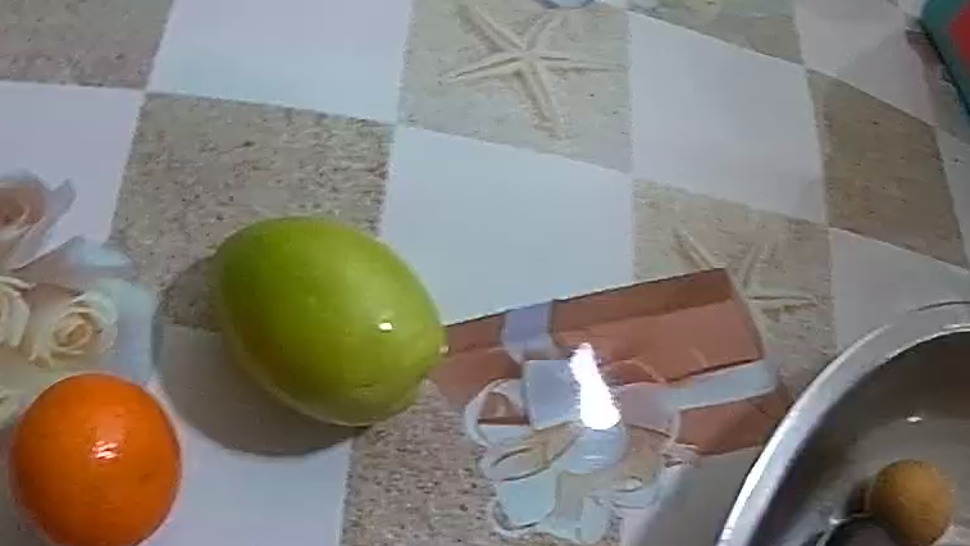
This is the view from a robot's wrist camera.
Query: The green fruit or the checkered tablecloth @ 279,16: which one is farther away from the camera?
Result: checkered tablecloth
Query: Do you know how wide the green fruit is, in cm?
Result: 5.1
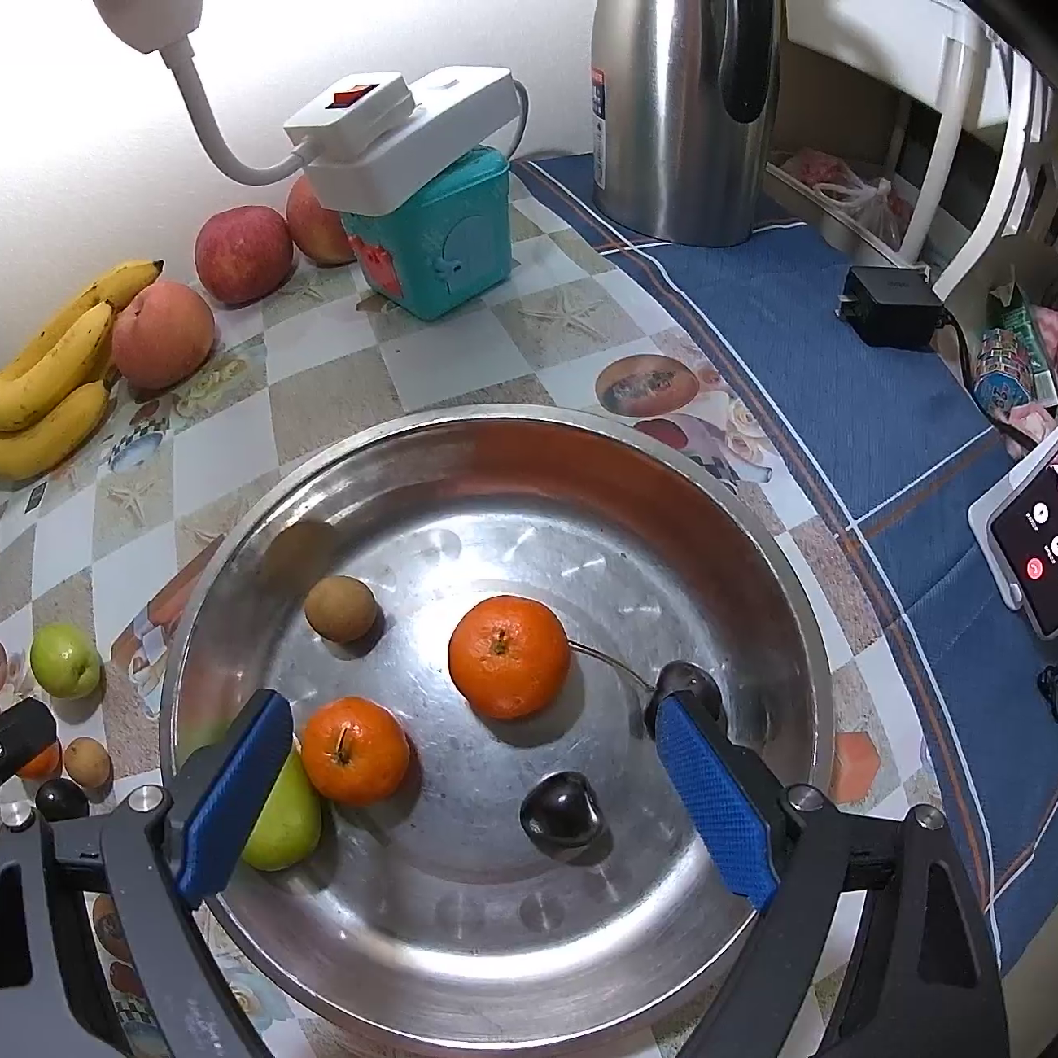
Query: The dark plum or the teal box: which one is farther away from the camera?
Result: teal box
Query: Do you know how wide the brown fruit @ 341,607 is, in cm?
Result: 2.9
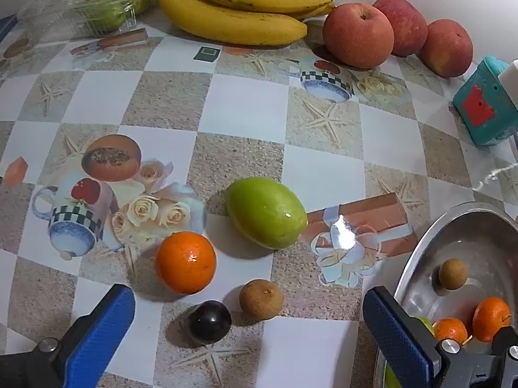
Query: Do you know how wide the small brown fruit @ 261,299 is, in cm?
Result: 2.6
